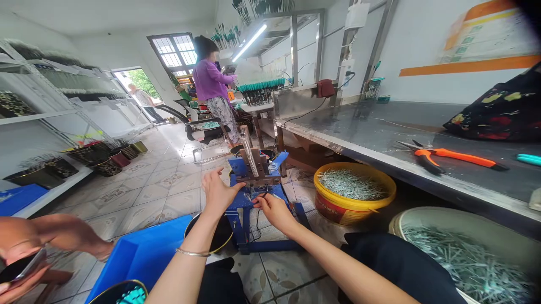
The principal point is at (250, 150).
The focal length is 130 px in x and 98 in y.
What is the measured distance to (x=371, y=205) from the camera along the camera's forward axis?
54.8 centimetres

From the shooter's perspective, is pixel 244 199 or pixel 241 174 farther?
pixel 244 199

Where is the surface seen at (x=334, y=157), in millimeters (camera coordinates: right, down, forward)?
(722, 80, 1161)

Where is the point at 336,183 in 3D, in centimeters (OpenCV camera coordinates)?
(41.5, 21.2, 64.9)

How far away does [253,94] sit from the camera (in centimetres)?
128.7

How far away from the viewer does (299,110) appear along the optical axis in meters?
0.84

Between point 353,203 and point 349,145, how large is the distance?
1.149 feet

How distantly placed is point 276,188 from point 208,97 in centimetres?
151.5

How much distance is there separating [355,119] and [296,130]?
66.8 centimetres

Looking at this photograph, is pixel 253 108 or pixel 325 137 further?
pixel 253 108

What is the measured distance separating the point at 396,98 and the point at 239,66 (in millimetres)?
1160

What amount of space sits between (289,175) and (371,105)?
0.88 metres

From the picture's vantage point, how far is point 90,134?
2.27 m

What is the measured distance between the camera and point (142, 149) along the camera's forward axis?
9.181 ft

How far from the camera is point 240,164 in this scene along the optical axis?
0.38 metres

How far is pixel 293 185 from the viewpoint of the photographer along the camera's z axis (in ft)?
3.58

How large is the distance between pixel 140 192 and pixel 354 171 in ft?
6.41

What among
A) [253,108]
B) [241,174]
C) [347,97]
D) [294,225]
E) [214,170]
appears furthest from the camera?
[253,108]

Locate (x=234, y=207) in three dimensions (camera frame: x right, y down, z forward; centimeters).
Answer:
(-5.7, 25.6, 46.1)

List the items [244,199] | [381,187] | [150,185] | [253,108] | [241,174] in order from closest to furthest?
[241,174] → [244,199] → [381,187] → [253,108] → [150,185]

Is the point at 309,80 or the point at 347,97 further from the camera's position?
the point at 309,80

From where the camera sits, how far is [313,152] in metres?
1.21

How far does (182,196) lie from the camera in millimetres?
1240
